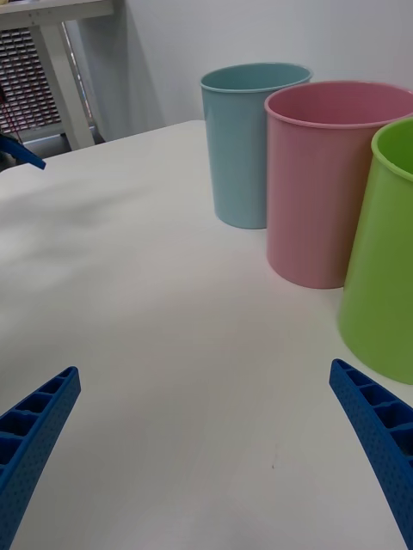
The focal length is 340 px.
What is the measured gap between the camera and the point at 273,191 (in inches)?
16.81

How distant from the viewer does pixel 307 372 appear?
37.6cm

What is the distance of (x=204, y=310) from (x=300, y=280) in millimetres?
140

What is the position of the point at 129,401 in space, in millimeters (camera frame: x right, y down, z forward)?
(-80, 136, 368)

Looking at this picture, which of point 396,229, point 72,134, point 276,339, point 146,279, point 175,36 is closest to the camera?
point 396,229

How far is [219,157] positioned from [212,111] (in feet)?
0.225

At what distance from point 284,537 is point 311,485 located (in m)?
0.047

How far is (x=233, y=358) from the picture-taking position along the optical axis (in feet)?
1.305

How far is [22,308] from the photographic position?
1.614 ft

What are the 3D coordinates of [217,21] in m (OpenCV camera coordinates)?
(0.034, -0.612, 0.795)

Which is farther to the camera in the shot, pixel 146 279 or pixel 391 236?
pixel 146 279

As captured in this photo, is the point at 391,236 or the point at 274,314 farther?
the point at 274,314

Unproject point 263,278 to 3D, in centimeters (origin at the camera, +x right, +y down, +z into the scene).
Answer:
(8.8, 0.0, 49.4)

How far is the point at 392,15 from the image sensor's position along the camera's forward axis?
447mm

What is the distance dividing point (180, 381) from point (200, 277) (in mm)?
174

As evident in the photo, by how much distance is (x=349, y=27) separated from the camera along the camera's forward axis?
506 mm

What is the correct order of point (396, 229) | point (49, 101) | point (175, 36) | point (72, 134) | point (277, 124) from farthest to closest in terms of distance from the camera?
point (49, 101), point (72, 134), point (175, 36), point (277, 124), point (396, 229)

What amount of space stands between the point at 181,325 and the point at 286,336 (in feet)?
0.437

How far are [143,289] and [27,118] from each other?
323.5 cm

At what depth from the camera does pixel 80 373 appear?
1.316 feet

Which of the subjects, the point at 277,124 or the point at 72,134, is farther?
the point at 72,134

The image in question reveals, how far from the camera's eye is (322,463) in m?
0.306

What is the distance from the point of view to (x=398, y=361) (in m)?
0.340
